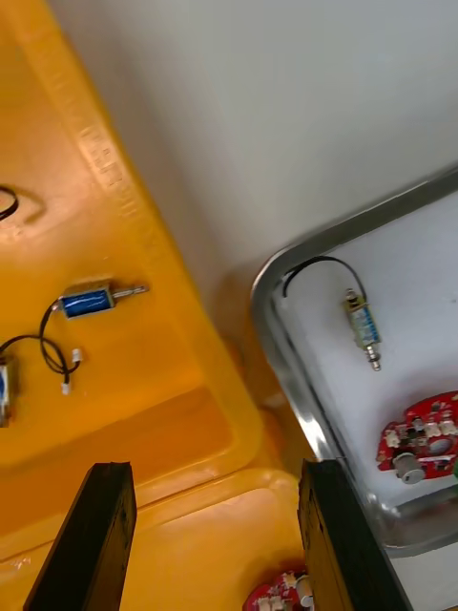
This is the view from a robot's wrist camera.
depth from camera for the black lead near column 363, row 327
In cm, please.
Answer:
22.6
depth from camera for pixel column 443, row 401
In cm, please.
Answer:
24.6
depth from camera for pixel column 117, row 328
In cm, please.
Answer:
24.6
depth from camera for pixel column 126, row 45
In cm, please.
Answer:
19.8
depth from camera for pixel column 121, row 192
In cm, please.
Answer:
15.9
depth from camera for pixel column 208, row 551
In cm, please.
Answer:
30.5
